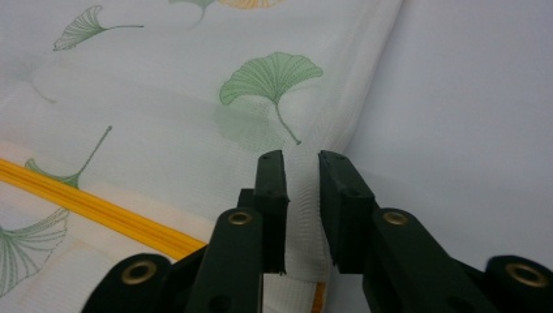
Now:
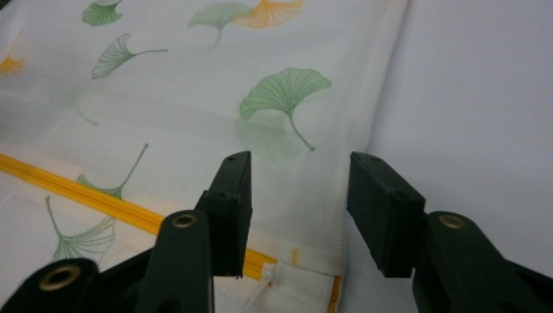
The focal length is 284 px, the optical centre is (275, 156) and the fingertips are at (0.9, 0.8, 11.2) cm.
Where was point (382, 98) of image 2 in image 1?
[375, 91]
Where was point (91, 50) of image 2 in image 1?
[57, 20]
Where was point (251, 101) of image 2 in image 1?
[233, 84]
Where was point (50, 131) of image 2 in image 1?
out of view
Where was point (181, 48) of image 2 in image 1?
[159, 25]
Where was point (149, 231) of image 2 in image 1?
[108, 226]
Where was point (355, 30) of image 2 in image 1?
[350, 17]
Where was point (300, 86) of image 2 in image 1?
[289, 73]
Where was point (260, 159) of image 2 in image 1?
[240, 149]
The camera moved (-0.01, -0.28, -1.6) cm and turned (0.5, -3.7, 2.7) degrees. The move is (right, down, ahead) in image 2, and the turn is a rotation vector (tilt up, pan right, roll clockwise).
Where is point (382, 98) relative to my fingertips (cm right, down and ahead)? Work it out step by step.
Match in image 1: (375, 91)
Lens distortion: small
With the camera's turn undone = (375, 91) rotated by (-0.5, 3.7, -2.7) degrees = (393, 87)
Parallax in x = 393 − 382 = 11 px
Pixels from centre = 393 − 275 = 118 px
Depth = (focal length × move right − pixels from centre × move ahead) ÷ parallax = (284 × (-0.01) − 118 × (-1.6)) ÷ 11 = (-2.84 − (-188.8)) ÷ 11 = 185.96 ÷ 11 = 16.9 cm
Right of the camera = (x − centre x) × depth ÷ focal length = (382 − 275) × 16.9 ÷ 284 = 6.4 cm
Down from the camera = (y − centre y) × depth ÷ focal length = (98 − 156) × 16.9 ÷ 284 = -3.5 cm
Offset = (right, down, depth) − fingertips = (6.4, -3.5, 16.9) − (0.9, 0.8, 11.2) = (5.5, -4.3, 5.7) cm
Between the fingers? no
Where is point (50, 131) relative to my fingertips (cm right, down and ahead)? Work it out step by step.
Match in image 1: out of view, so can't triangulate
Depth ≈ 20.4 cm
Right of the camera ≈ -16.4 cm
Down from the camera ≈ -1.9 cm
Offset = (right, down, depth) − fingertips = (-16.4, -1.9, 20.4) − (0.9, 0.8, 11.2) = (-17.3, -2.7, 9.2) cm
Between the fingers? no
